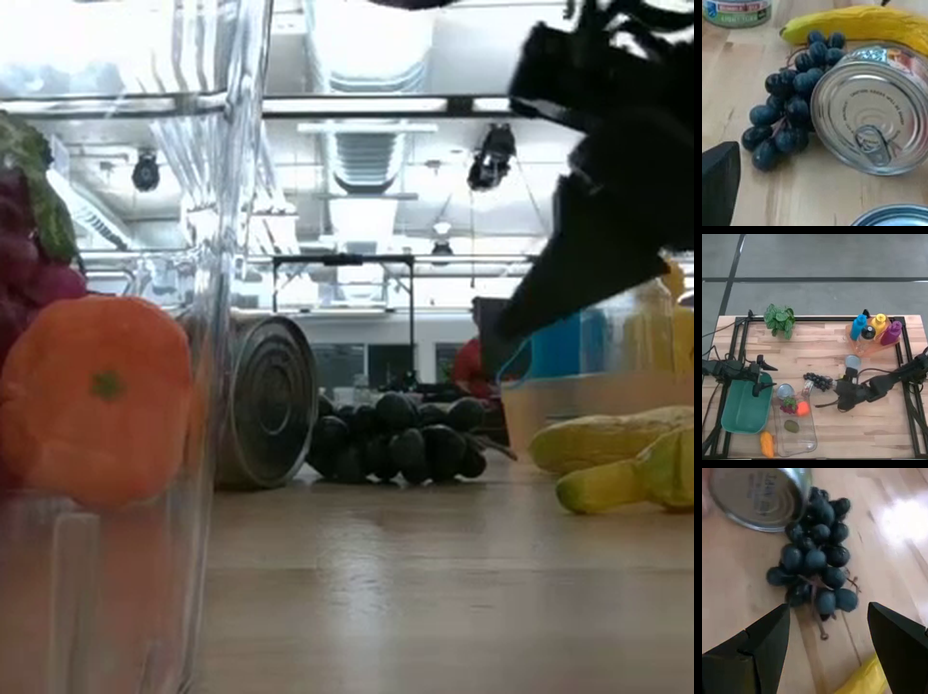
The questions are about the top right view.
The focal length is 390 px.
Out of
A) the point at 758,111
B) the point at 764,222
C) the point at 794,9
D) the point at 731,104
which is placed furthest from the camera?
the point at 794,9

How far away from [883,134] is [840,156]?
0.123ft

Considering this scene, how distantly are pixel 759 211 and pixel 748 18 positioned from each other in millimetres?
268

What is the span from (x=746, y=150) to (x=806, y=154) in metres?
0.044

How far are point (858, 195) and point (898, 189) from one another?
1.13 inches

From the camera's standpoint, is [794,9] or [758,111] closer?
[758,111]

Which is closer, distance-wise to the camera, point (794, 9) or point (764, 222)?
point (764, 222)

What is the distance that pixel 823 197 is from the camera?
10.24 inches

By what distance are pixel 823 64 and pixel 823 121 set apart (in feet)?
0.229

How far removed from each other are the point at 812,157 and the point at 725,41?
195 millimetres

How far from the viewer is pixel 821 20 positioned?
0.424m

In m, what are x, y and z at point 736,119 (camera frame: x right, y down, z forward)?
(-0.063, 0.005, 0.318)

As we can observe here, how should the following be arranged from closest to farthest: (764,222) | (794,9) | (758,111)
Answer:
(764,222)
(758,111)
(794,9)

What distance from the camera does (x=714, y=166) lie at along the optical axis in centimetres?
9.0

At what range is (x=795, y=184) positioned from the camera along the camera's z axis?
0.268 m

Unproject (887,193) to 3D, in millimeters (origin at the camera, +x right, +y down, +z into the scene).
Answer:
(49, 54, 266)

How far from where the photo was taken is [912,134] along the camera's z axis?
0.249 m

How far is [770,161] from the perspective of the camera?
270mm

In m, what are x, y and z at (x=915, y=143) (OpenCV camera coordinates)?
(0.065, 0.019, 0.252)

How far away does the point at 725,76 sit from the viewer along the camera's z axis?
0.366 metres

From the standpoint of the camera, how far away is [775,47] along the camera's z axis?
0.417 m

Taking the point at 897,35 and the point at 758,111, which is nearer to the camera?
the point at 758,111

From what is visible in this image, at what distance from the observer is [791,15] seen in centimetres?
48.6
